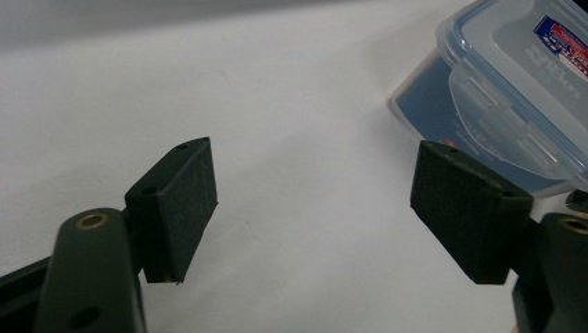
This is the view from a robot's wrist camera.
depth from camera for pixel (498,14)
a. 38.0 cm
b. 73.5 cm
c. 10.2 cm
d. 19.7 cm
d

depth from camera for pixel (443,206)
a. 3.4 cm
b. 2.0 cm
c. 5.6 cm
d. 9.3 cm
d

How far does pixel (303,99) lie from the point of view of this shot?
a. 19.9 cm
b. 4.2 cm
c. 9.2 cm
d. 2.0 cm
a

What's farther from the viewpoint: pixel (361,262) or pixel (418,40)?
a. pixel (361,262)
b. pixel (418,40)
b

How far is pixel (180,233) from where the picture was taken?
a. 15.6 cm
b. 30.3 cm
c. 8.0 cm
c

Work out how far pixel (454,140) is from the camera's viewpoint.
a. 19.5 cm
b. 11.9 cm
a

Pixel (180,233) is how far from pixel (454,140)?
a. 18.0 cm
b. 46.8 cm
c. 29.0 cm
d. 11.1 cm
a

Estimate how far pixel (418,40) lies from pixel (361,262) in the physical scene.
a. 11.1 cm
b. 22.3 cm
b

